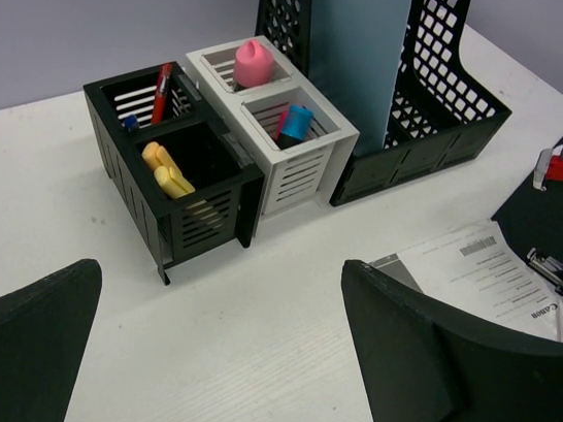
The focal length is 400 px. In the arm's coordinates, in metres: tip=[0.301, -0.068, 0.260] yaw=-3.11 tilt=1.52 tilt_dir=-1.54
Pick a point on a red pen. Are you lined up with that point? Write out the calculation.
Red pen: pixel (163, 79)
Going straight down, the gripper lands at: (209, 416)
Gap right in the picture ≈ -0.062 m
Gap up in the picture ≈ 0.302 m
Picture right, in the arm's axes = (cos(yaw), sin(yaw)) = (cos(-3.11), sin(-3.11)) = (-1.000, -0.032)
Picture up, in the arm's axes = (-sin(yaw), cos(yaw)) = (0.032, -1.000)
Move = gap right * picture right + gap up * picture up = -0.062 * (-1.000, -0.032) + 0.302 * (0.032, -1.000) = (0.072, -0.300) m
New position = tip + move = (0.301, -0.068) + (0.072, -0.300) = (0.373, -0.368) m
Distance to move = sqrt(0.072^2 + (-0.300)^2) = 0.309 m
Lined up (within 0.02 m)? 0.309 >= 0.02, so no
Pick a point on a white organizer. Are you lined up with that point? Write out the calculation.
White organizer: pixel (307, 169)
Going straight down, the gripper lands at: (209, 416)
Gap right in the picture ≈ 0.095 m
Gap up in the picture ≈ 0.226 m
Picture right, in the arm's axes = (cos(yaw), sin(yaw)) = (cos(-3.11), sin(-3.11)) = (-1.000, -0.032)
Picture up, in the arm's axes = (-sin(yaw), cos(yaw)) = (0.032, -1.000)
Move = gap right * picture right + gap up * picture up = 0.095 * (-1.000, -0.032) + 0.226 * (0.032, -1.000) = (-0.088, -0.229) m
New position = tip + move = (0.301, -0.068) + (-0.088, -0.229) = (0.213, -0.297) m
Distance to move = sqrt((-0.088)^2 + (-0.229)^2) = 0.245 m
Lined up (within 0.02 m)? 0.245 >= 0.02, so no
